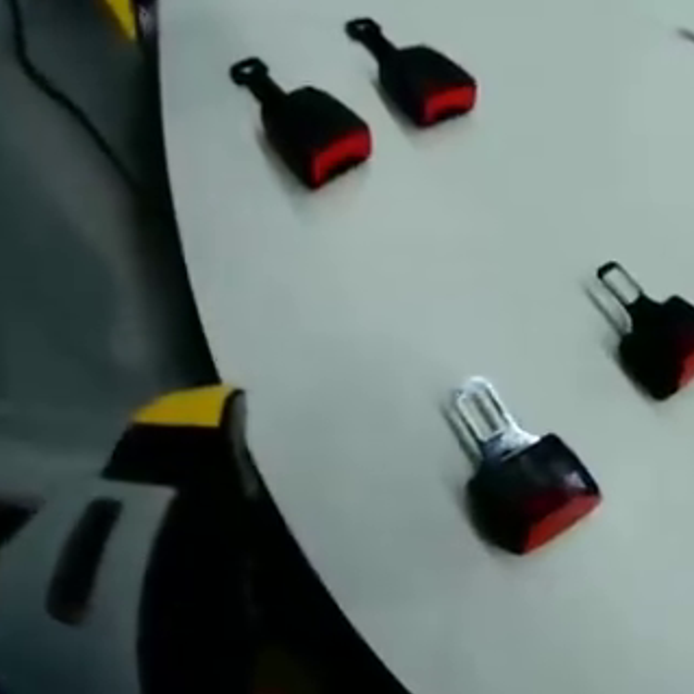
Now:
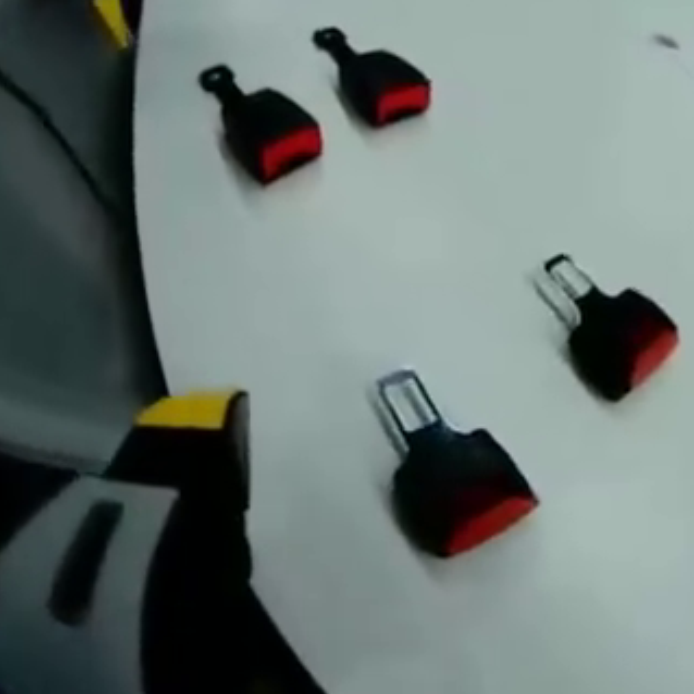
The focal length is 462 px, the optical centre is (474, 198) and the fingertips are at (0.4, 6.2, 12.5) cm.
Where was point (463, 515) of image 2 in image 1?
[537, 514]
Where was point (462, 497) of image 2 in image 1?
[535, 497]
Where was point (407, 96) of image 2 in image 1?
[455, 96]
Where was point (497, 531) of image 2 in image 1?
[567, 528]
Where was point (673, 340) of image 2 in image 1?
out of view
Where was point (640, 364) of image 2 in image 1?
[688, 366]
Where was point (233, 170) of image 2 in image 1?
[278, 173]
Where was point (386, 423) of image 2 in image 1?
[458, 431]
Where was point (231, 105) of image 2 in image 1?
[271, 104]
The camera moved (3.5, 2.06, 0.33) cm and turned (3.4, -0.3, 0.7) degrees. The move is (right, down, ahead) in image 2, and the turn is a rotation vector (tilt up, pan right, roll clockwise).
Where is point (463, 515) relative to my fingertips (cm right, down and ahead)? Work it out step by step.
Same point in image 1: (537, 514)
Lens distortion: too large to triangulate
Estimated depth ~ 15.1 cm
Right of the camera ~ -0.4 cm
Down from the camera ~ 12.5 cm
From the fingertips = (right, down, depth) - fingertips = (-0.4, 12.5, 15.1) - (0.4, 6.2, 12.5) = (-0.8, 6.3, 2.6) cm
Would closing now pinch that exact spot? no
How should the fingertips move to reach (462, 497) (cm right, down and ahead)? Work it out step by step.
Same point in image 1: (535, 497)
Lens distortion: too large to triangulate
Estimated depth ~ 15.6 cm
Right of the camera ~ -0.5 cm
Down from the camera ~ 11.9 cm
From the fingertips = (right, down, depth) - fingertips = (-0.5, 11.9, 15.6) - (0.4, 6.2, 12.5) = (-0.9, 5.7, 3.1) cm
Would closing now pinch that exact spot? no
